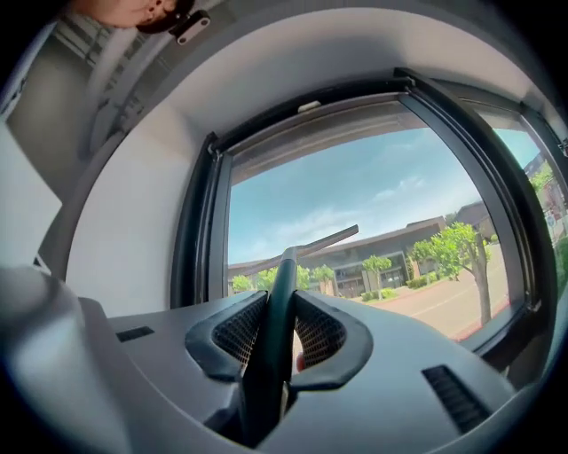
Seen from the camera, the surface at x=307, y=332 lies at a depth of 7.9cm.
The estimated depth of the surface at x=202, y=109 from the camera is 41.7cm.
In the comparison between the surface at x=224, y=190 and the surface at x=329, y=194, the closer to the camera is the surface at x=329, y=194.
